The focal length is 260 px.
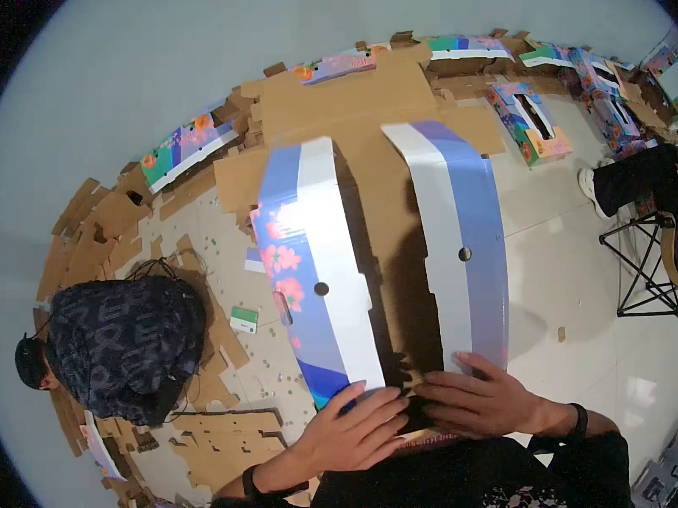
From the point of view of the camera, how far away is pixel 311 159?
0.271 metres

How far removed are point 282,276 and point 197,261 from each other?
2.954 ft

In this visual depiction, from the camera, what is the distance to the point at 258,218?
0.807 ft

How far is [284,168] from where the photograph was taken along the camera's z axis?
272 mm

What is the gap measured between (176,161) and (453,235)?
3.520ft

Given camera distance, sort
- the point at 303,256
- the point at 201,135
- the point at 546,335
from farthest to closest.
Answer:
the point at 201,135 → the point at 546,335 → the point at 303,256

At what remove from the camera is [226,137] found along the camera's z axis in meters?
0.889

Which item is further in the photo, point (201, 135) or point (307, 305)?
point (201, 135)

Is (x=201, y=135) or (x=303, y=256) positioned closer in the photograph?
(x=303, y=256)

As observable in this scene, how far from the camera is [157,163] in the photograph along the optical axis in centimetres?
88.0

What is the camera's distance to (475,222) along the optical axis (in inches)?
9.20

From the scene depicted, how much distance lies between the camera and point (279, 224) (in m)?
0.244

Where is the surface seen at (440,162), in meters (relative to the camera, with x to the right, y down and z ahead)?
(0.096, -0.090, 0.227)

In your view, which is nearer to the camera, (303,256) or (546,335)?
(303,256)

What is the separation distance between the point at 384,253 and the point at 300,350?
0.515 ft

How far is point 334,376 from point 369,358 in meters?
0.047

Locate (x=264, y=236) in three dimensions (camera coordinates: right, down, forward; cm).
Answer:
(-7.2, -1.7, 24.7)

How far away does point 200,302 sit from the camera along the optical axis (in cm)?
92.4

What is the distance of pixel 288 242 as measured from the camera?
247 millimetres

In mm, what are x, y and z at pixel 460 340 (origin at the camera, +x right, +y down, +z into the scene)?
(134, 96, 256)

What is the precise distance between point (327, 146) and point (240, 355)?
0.856 meters

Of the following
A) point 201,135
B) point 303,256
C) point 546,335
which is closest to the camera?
point 303,256

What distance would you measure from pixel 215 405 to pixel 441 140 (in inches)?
44.67
